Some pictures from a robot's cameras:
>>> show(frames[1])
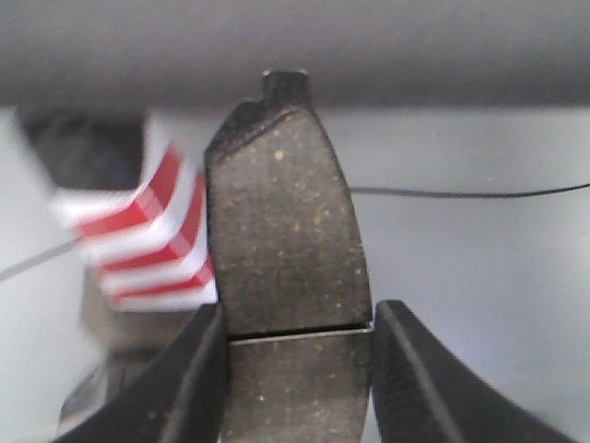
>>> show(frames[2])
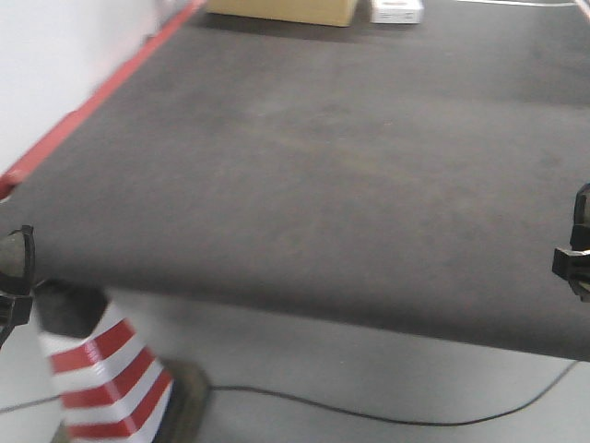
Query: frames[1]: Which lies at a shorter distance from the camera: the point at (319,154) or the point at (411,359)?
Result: point at (411,359)
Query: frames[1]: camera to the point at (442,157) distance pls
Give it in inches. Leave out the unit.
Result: 45.8
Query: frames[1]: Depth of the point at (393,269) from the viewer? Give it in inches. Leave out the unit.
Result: 42.4
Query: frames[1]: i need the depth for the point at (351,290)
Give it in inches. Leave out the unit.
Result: 5.1
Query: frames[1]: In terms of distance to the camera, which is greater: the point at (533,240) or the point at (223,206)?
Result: point at (533,240)
